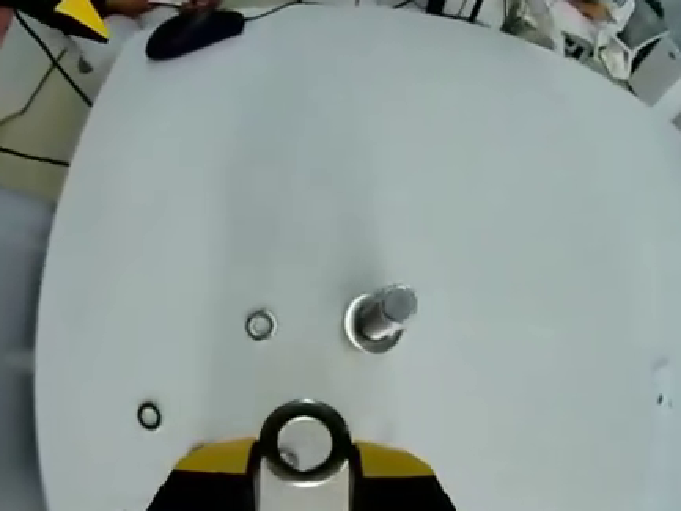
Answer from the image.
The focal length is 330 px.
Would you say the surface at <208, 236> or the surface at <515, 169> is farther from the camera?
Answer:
The surface at <515, 169> is more distant.
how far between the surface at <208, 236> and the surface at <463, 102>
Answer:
Somewhere around 253 millimeters.
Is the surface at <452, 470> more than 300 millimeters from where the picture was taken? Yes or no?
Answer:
no
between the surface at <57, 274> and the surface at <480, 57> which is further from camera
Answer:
That would be the surface at <480, 57>.
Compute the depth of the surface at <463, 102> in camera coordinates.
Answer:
Maybe 278 millimeters.
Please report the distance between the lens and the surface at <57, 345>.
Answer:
Maybe 173 millimeters.
